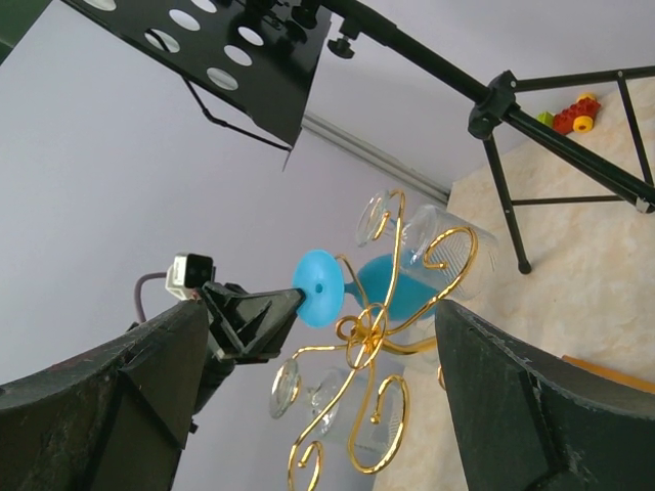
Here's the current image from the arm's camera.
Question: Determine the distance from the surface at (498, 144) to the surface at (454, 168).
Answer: approximately 132 mm

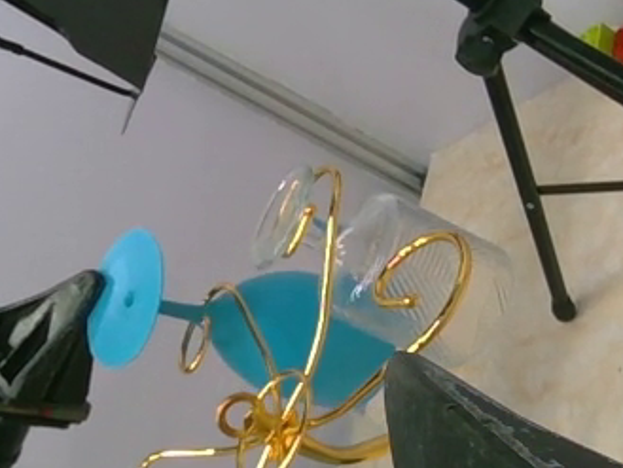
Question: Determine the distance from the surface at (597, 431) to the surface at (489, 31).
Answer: approximately 331 mm

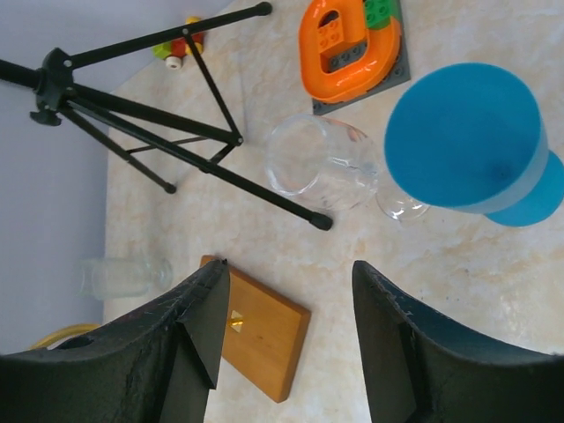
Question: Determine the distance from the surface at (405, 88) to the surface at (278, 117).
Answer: approximately 190 mm

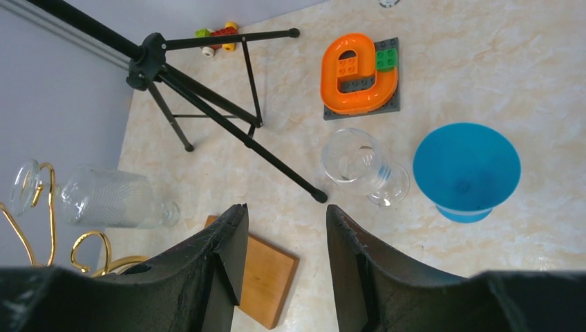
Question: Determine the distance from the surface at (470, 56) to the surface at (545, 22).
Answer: approximately 93 mm

